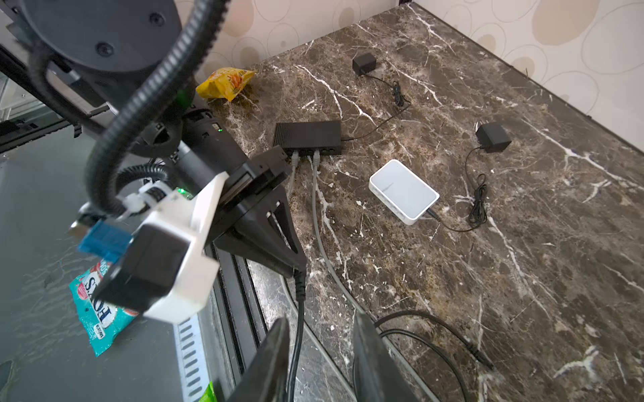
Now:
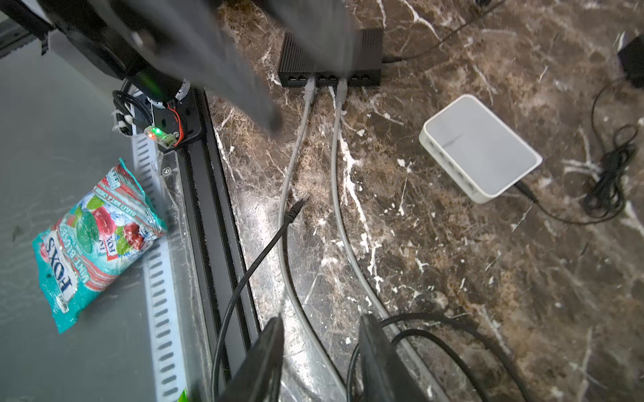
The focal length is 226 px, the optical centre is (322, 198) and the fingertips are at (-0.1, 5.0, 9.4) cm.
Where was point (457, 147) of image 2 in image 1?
[390, 191]
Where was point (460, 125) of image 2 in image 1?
[391, 177]
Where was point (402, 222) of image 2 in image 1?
[362, 241]
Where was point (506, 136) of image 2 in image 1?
[418, 183]
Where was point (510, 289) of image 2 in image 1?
[433, 277]
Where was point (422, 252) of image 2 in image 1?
[377, 260]
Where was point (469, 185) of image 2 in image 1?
[400, 213]
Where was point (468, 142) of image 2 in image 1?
[397, 188]
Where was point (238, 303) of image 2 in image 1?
[248, 312]
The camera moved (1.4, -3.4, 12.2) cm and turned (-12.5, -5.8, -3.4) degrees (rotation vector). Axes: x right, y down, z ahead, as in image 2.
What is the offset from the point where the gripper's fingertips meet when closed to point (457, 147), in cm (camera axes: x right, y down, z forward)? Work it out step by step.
Same point in image 1: (390, 191)
Lens distortion: small
Corrected for the turn = (390, 191) rotated by (12.5, 5.8, 3.4) degrees = (420, 144)
Disparity in x = 420 − 457 = -37 px
Pixels from centre = 420 − 322 = 98 px
Depth = (focal length × move right − pixels from centre × move ahead) / disparity = (226 × 1.4 − 98 × 12.2) / (-37) = (316.4 − 1195.6) / (-37) = -879.2 / (-37) = 23.8 cm
Right of the camera ≈ 14.2 cm
Down from the camera ≈ -5.0 cm
From the fingertips = (right, down, depth) − fingertips = (14.2, -5.0, 23.8) − (-0.1, 5.0, 9.4) = (14.3, -10.0, 14.4) cm
Between the fingers? no
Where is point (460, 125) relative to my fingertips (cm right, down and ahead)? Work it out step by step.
Same point in image 1: (391, 177)
Lens distortion: small
Corrected for the turn = (391, 177) rotated by (12.5, 5.8, 3.4) degrees = (424, 129)
Disparity in x = 424 − 460 = -36 px
Pixels from centre = 424 − 322 = 102 px
Depth = (focal length × move right − pixels from centre × move ahead) / disparity = (226 × 1.4 − 102 × 12.2) / (-36) = (316.4 − 1244.4) / (-36) = -928 / (-36) = 25.8 cm
Right of the camera ≈ 15.9 cm
Down from the camera ≈ -7.8 cm
From the fingertips = (right, down, depth) − fingertips = (15.9, -7.8, 25.8) − (-0.1, 5.0, 9.4) = (16.0, -12.8, 16.4) cm
Between the fingers? no
